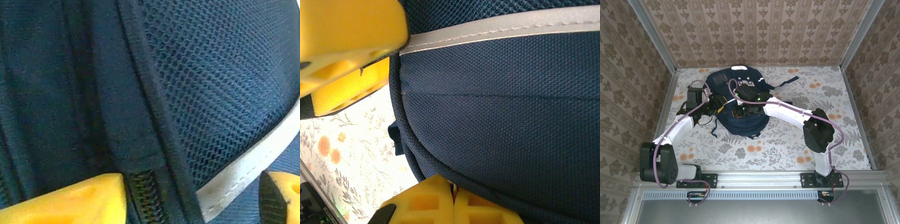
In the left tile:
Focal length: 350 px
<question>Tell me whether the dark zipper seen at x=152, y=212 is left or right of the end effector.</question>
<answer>left</answer>
